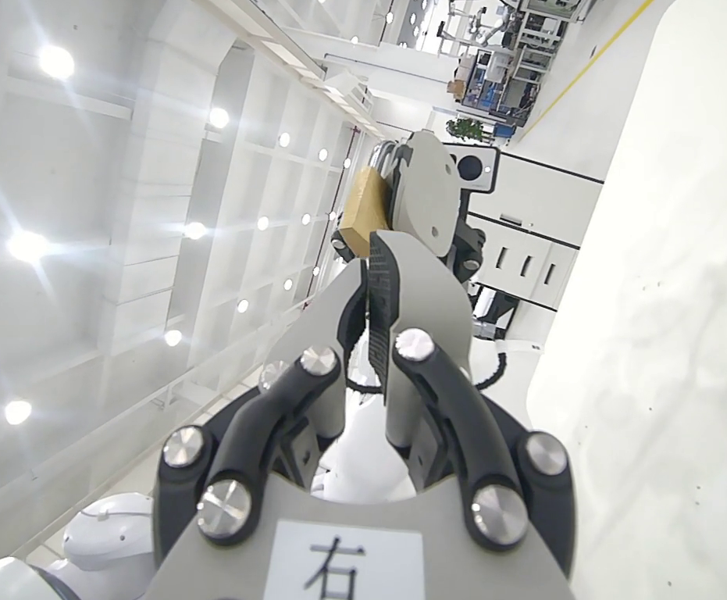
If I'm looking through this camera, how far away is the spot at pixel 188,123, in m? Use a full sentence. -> The distance from the camera to the spot at pixel 188,123 comes out to 3.80m.
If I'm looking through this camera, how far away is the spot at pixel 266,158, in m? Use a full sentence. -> The distance from the camera to the spot at pixel 266,158 comes out to 5.40m.
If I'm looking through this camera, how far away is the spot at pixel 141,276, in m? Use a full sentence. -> The distance from the camera to the spot at pixel 141,276 comes out to 4.11m.
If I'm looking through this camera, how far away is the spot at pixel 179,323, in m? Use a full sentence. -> The distance from the camera to the spot at pixel 179,323 comes out to 5.17m.
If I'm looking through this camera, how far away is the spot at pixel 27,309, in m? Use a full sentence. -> The distance from the camera to the spot at pixel 27,309 comes out to 3.26m.
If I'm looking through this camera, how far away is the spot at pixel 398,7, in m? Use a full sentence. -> The distance from the camera to the spot at pixel 398,7 comes out to 6.42m.
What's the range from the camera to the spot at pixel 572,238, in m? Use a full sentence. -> The picture puts the spot at pixel 572,238 at a depth of 2.09m.
